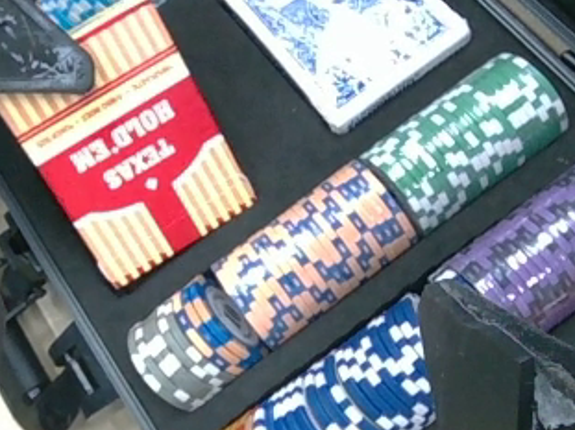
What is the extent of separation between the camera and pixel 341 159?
0.310 metres

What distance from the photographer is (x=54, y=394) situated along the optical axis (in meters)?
0.318

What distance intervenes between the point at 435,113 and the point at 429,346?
16.4 cm

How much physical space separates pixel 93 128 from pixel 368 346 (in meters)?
0.125

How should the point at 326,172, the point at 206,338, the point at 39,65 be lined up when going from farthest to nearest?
the point at 326,172 → the point at 206,338 → the point at 39,65

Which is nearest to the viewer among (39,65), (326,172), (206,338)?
(39,65)

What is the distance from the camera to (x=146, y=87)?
28.9 cm

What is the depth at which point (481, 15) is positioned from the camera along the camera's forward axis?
0.321m

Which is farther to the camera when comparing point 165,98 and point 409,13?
point 409,13

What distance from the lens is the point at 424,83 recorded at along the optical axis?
315 millimetres

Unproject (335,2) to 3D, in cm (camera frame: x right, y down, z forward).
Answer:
(1.9, -8.6, 32.8)

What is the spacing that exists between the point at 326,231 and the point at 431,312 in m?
0.140

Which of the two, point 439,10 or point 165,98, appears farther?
point 439,10

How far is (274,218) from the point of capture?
299 millimetres

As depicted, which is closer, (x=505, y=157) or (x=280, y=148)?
(x=505, y=157)

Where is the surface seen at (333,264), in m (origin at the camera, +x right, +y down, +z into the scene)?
(0.016, 0.017, 0.285)

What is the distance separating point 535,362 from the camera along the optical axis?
102 mm

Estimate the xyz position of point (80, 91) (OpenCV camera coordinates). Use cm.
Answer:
(-7.1, -4.2, 27.0)

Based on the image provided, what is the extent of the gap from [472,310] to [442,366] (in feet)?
0.058

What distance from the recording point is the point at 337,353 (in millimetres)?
282

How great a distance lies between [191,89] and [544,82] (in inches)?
4.96

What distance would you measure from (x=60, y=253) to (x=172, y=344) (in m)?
0.069

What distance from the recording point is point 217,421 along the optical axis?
11.33 inches
